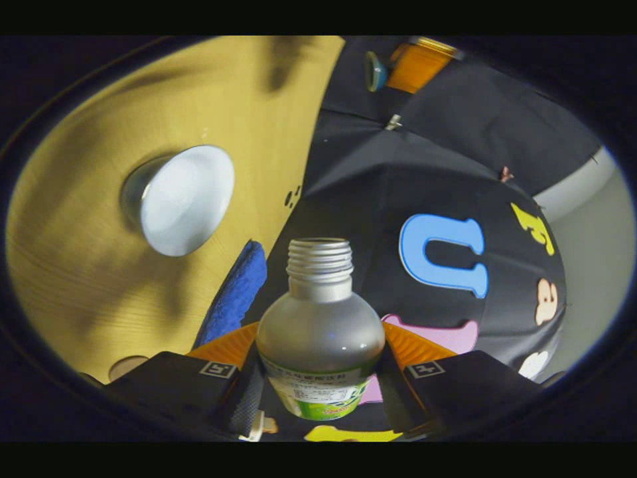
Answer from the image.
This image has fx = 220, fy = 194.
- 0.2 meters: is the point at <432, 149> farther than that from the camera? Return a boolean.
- true
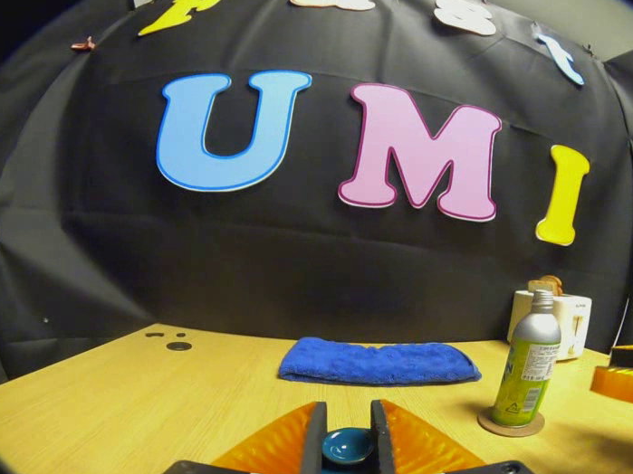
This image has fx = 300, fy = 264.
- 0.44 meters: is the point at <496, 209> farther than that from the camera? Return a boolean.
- true
